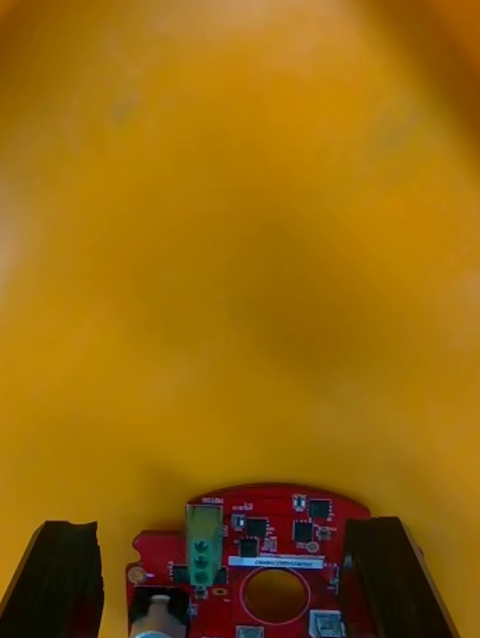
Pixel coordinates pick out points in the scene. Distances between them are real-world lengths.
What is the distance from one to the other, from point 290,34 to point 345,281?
58 mm

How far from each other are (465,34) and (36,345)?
0.126m

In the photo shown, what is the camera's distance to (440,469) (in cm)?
15.8

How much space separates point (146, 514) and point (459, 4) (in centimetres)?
15.5

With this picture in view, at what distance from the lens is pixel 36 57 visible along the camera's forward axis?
0.382ft

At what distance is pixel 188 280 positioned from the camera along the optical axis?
137 millimetres

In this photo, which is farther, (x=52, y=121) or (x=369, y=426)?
(x=369, y=426)

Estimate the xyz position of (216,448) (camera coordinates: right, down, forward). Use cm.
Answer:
(-0.7, 3.6, 15.7)

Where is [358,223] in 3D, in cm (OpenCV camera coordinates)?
(2.8, -2.3, 12.9)

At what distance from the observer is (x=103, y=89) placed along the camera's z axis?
0.119 meters

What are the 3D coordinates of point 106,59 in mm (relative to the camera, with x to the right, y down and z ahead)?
(-30, -58, 116)

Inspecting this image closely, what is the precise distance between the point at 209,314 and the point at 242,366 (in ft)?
0.056

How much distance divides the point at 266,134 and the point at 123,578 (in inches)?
5.73

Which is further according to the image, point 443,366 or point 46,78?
point 443,366

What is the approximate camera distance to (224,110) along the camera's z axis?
0.393ft

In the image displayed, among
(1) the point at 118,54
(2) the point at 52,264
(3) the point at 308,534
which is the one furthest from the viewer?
(3) the point at 308,534

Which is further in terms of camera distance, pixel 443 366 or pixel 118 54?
pixel 443 366

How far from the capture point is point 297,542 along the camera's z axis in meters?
0.165

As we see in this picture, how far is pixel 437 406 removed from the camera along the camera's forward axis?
0.149m

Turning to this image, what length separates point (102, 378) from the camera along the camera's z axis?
14.9 centimetres

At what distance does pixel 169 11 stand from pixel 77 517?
0.472 feet

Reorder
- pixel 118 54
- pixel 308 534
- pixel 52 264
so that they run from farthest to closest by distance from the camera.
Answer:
pixel 308 534 → pixel 52 264 → pixel 118 54

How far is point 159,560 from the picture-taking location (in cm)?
17.0
